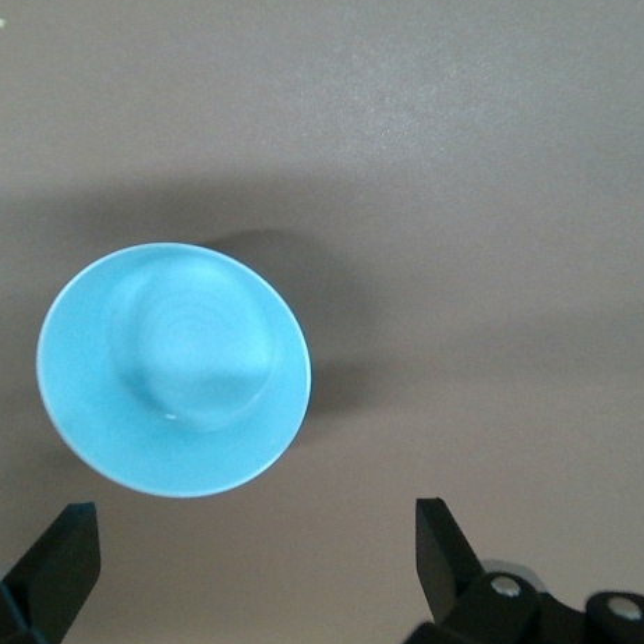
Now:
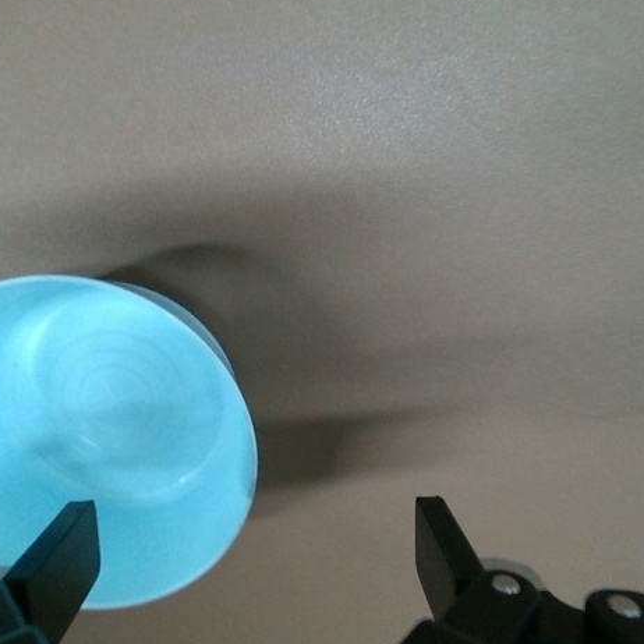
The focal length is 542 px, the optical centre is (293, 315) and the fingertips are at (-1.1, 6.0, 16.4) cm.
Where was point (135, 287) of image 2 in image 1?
[226, 256]
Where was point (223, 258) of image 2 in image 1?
[288, 239]
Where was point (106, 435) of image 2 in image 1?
[181, 371]
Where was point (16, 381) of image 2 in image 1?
[114, 324]
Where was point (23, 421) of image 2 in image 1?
[118, 356]
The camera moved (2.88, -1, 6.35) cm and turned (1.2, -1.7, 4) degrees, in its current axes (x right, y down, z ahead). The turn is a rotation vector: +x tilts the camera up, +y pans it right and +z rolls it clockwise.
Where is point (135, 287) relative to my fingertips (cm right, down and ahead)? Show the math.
In image 1: (226, 256)
Lens distortion: small
With the camera's turn undone = (226, 256) rotated by (-1.2, 1.7, -4) degrees = (239, 272)
Disparity in x = 239 - 135 = 104 px
Pixels from centre = 239 - 293 = -54 px
Depth = (focal length * move right - pixels from centre * move ahead) / disparity = (542 * 2.88 - (-54) * 6.35) / 104 = (1560.96 - (-342.9)) / 104 = 1903.86 / 104 = 18.3 cm
Right of the camera = (x - centre x) * depth / focal length = (135 - 293) * 18.3 / 542 = -5.3 cm
Down from the camera = (y - centre y) * depth / focal length = (287 - 315) * 18.3 / 542 = -0.9 cm
From the fingertips = (right, down, depth) - fingertips = (-5.3, -0.9, 18.3) - (-1.1, 6.0, 16.4) = (-4.2, -6.9, 1.9) cm
Between the fingers? no
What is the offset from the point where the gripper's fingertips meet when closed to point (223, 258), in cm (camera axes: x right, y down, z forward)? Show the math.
In image 1: (288, 239)
Lens distortion: small
With the camera's turn undone = (288, 239) rotated by (-1.2, 1.7, -4) degrees = (299, 251)
Disparity in x = 299 - 223 = 76 px
Pixels from centre = 299 - 293 = 6 px
Depth = (focal length * move right - pixels from centre * move ahead) / disparity = (542 * 2.88 - 6 * 6.35) / 76 = (1560.96 - 38.1) / 76 = 1522.86 / 76 = 20.0 cm
Right of the camera = (x - centre x) * depth / focal length = (223 - 293) * 20.0 / 542 = -2.6 cm
Down from the camera = (y - centre y) * depth / focal length = (258 - 315) * 20.0 / 542 = -2.1 cm
From the fingertips = (right, down, depth) - fingertips = (-2.6, -2.1, 20.0) - (-1.1, 6.0, 16.4) = (-1.5, -8.1, 3.6) cm
Between the fingers? no
